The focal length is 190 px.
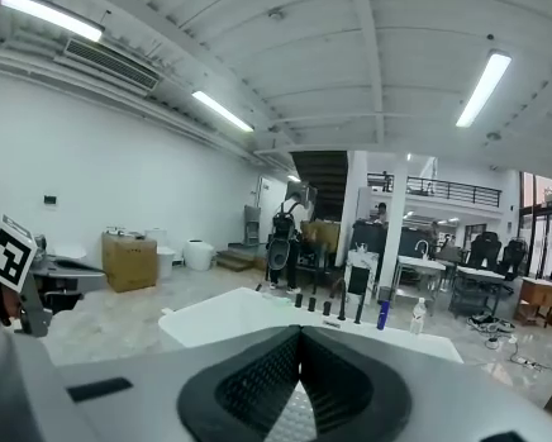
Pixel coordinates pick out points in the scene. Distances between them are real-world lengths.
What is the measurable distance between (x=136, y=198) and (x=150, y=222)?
0.463 m

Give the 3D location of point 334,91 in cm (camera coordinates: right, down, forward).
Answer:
(69.4, -165.8, 212.2)

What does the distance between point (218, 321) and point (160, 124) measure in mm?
3393

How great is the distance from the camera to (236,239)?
4847mm

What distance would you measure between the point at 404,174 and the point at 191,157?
12.746ft

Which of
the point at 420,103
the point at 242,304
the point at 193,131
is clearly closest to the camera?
the point at 242,304

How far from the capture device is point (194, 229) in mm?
3821

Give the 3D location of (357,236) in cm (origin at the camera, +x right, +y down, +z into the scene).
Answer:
(143.8, 25.8, 316.2)

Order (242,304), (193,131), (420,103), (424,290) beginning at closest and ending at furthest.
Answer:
1. (242,304)
2. (420,103)
3. (424,290)
4. (193,131)

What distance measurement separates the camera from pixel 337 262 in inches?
130.47

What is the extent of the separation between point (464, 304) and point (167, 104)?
5.935 metres

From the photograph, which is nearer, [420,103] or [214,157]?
[420,103]

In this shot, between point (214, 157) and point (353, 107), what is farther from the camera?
point (214, 157)

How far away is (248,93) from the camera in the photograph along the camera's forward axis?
2386 millimetres

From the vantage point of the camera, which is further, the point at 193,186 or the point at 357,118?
the point at 193,186

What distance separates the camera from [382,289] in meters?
2.592

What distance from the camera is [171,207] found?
3.390 meters

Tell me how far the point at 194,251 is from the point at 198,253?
86mm

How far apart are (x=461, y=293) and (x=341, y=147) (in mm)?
3293

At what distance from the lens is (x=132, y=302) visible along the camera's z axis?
1908 mm

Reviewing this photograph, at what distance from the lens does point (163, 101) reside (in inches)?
110.23

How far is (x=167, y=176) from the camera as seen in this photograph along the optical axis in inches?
129.25

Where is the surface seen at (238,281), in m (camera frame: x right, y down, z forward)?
(-0.645, 1.013, 3.130)
